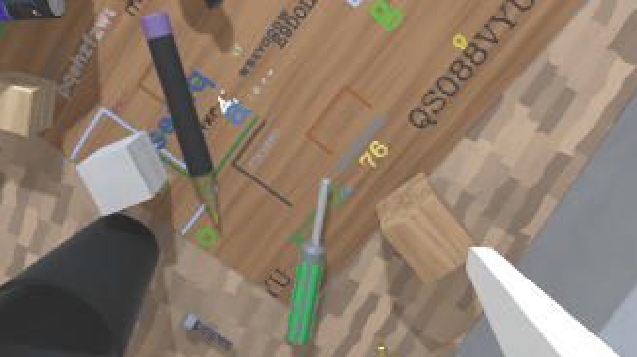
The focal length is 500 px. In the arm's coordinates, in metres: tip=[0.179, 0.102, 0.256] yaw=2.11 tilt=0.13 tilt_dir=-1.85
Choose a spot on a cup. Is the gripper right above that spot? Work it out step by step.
Cup: pixel (59, 326)
Spot straight below the gripper: (288, 86)
Error right in the image ≈ -0.126 m
Error up in the image ≈ -0.134 m
Image right, in the arm's axes = (cos(yaw), sin(yaw)) = (cos(2.11), sin(2.11)) = (-0.513, 0.858)
Image up, in the arm's axes = (-sin(yaw), cos(yaw)) = (-0.858, -0.513)
Move = error right · image right + error up · image up = -0.126 · (-0.513, 0.858) + (-0.134) · (-0.858, -0.513) = (0.180, -0.039) m
Goal = tip + move = (0.179, 0.102) + (0.180, -0.039) = (0.359, 0.063) m
Length of the move = √(0.180² + (-0.039)²) = 0.184 m
Lined up (within 0.02 m)? 0.184 ≥ 0.02, so no
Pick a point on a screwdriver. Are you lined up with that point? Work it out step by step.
Screwdriver: pixel (308, 277)
Spot straight below the gripper: (288, 86)
Error right in the image ≈ 0.016 m
Error up in the image ≈ -0.116 m
Image right, in the arm's axes = (cos(yaw), sin(yaw)) = (cos(2.11), sin(2.11)) = (-0.513, 0.858)
Image up, in the arm's axes = (-sin(yaw), cos(yaw)) = (-0.858, -0.513)
Move = error right · image right + error up · image up = 0.016 · (-0.513, 0.858) + (-0.116) · (-0.858, -0.513) = (0.091, 0.073) m
Goal = tip + move = (0.179, 0.102) + (0.091, 0.073) = (0.270, 0.175) m
Length of the move = √(0.091² + 0.073²) = 0.117 m
Lined up (within 0.02 m)? 0.117 ≥ 0.02, so no
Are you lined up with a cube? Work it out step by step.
Cube: pixel (124, 173)
Spot straight below the gripper: (288, 86)
Error right in the image ≈ -0.088 m
Error up in the image ≈ -0.045 m
Image right, in the arm's axes = (cos(yaw), sin(yaw)) = (cos(2.11), sin(2.11)) = (-0.513, 0.858)
Image up, in the arm's axes = (-sin(yaw), cos(yaw)) = (-0.858, -0.513)
Move = error right · image right + error up · image up = -0.088 · (-0.513, 0.858) + (-0.045) · (-0.858, -0.513) = (0.084, -0.052) m
Goal = tip + move = (0.179, 0.102) + (0.084, -0.052) = (0.263, 0.050) m
Length of the move = √(0.084² + (-0.052)²) = 0.099 m
Lined up (within 0.02 m)? 0.099 ≥ 0.02, so no
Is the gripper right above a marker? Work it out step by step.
Marker: pixel (181, 104)
Spot straight below the gripper: (288, 86)
Error right in the image ≈ -0.059 m
Error up in the image ≈ -0.010 m
Image right, in the arm's axes = (cos(yaw), sin(yaw)) = (cos(2.11), sin(2.11)) = (-0.513, 0.858)
Image up, in the arm's axes = (-sin(yaw), cos(yaw)) = (-0.858, -0.513)
Move = error right · image right + error up · image up = -0.059 · (-0.513, 0.858) + (-0.010) · (-0.858, -0.513) = (0.039, -0.045) m
Goal = tip + move = (0.179, 0.102) + (0.039, -0.045) = (0.218, 0.057) m
Length of the move = √(0.039² + (-0.045)²) = 0.060 m
Lined up (within 0.02 m)? 0.060 ≥ 0.02, so no
